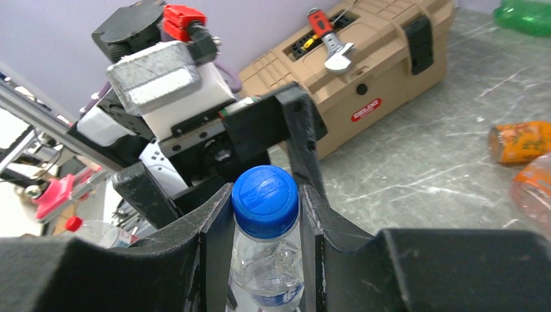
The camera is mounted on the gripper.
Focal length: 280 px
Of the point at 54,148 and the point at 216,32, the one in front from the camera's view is the point at 216,32.
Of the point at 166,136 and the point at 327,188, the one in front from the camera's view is the point at 166,136.
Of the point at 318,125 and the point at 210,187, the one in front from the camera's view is the point at 210,187.
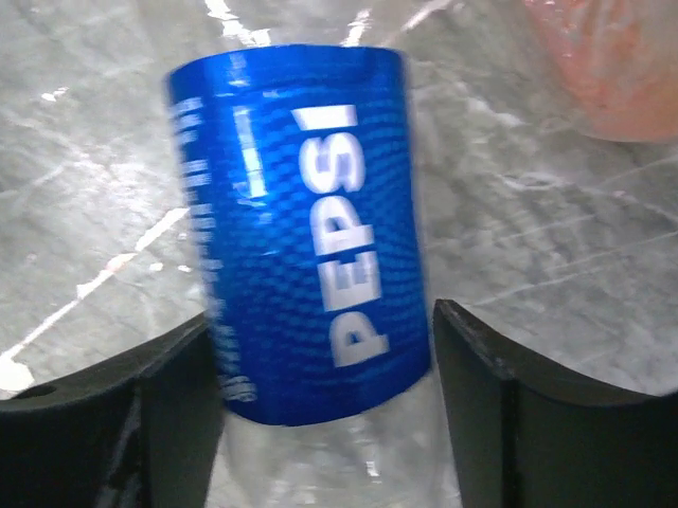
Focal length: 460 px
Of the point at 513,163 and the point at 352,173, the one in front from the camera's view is the point at 352,173.
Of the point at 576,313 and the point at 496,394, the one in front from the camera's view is the point at 496,394.
